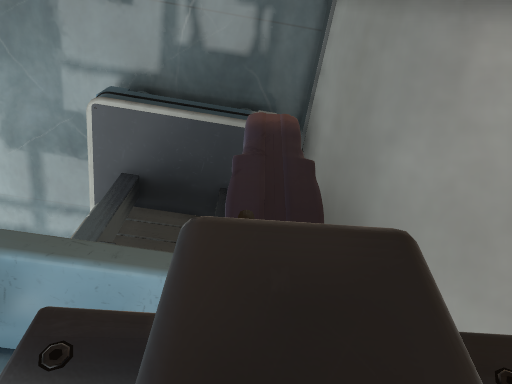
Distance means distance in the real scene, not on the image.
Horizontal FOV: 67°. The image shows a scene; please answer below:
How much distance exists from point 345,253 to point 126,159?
3.867 ft

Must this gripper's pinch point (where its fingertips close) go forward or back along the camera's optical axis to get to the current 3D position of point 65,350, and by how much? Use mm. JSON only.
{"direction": "back", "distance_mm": 109}

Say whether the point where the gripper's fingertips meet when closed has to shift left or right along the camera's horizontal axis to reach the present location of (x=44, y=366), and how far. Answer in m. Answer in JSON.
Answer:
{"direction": "left", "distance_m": 0.037}

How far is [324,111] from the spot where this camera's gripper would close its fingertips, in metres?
0.90

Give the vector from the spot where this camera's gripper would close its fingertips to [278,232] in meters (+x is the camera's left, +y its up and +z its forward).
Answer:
(0.004, -0.031, -0.117)

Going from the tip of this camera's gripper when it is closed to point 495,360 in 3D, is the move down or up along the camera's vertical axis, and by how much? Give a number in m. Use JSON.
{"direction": "down", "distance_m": 0.052}

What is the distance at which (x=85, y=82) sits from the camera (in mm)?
1269

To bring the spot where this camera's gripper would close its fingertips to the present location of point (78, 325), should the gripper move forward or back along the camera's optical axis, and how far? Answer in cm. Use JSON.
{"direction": "back", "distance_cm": 10.5}

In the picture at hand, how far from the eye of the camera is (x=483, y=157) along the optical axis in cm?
34.1

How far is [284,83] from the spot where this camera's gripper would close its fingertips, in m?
1.15

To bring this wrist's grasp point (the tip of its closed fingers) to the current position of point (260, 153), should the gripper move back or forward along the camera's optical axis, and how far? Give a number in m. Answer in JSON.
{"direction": "back", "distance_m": 0.036}

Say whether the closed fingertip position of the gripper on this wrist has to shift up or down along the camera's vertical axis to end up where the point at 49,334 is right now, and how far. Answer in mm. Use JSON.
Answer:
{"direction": "down", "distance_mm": 48}

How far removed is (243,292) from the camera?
0.04 metres

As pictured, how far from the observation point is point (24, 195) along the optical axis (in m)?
1.47

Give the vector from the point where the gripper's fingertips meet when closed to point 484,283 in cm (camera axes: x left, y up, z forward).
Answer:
(-17.8, -10.0, 14.9)

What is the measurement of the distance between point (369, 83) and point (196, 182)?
2.125 ft

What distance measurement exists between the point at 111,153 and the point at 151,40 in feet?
1.23

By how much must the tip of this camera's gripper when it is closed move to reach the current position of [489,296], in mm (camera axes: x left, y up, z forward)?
(-178, -108, 141)

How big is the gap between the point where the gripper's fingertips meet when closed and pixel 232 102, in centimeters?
116.2

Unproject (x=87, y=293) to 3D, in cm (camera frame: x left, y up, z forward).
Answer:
(20.7, -12.5, 47.9)
